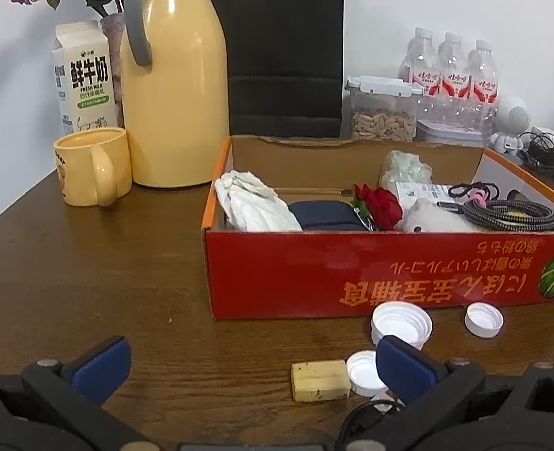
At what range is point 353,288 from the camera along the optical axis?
0.251 m

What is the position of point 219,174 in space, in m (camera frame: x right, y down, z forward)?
(-0.047, -0.042, 0.313)

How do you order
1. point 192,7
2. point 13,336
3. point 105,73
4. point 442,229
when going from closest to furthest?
1. point 13,336
2. point 442,229
3. point 192,7
4. point 105,73

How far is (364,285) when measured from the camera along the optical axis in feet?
0.816

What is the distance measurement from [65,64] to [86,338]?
1.366 ft

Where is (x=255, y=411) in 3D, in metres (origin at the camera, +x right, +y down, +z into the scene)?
(-0.011, 0.102, 0.194)

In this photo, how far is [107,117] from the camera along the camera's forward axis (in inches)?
20.95

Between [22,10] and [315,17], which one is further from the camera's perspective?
[22,10]

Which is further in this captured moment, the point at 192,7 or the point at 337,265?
the point at 192,7

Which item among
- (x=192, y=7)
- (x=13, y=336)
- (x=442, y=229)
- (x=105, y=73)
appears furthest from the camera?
(x=105, y=73)

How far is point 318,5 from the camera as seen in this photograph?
19.86 inches

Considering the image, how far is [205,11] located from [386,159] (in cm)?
28.4

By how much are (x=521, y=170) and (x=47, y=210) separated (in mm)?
567

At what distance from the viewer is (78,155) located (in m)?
0.397

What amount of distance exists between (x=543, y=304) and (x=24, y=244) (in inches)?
20.17

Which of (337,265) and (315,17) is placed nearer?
(337,265)

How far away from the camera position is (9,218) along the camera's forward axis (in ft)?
1.330

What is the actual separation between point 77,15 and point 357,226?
0.658 meters

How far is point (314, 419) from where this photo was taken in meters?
0.191

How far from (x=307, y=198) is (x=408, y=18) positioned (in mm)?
438

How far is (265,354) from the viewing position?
0.234 meters

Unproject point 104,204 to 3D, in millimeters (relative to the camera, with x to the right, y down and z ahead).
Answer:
(-191, -25, 399)

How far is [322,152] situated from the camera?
1.447ft
